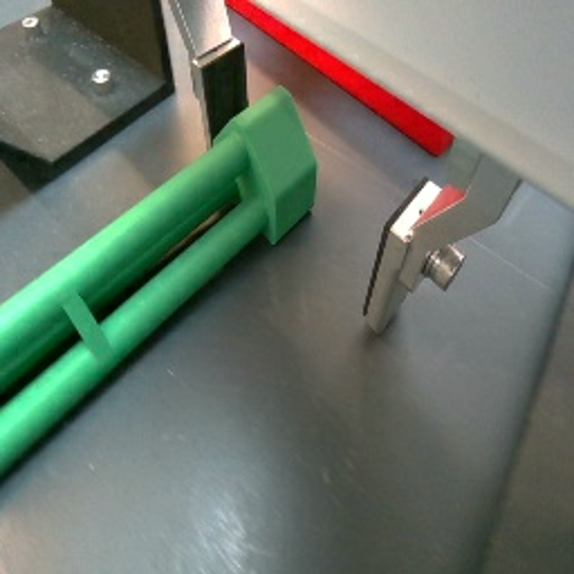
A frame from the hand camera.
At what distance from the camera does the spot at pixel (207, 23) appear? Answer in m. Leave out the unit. 0.141
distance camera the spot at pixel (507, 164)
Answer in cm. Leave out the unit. 6.4
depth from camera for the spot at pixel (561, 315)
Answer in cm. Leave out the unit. 12.9
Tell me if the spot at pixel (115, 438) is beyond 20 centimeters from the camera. no
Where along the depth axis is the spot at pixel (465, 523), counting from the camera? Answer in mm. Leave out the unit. 103
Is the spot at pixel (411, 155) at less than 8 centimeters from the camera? no
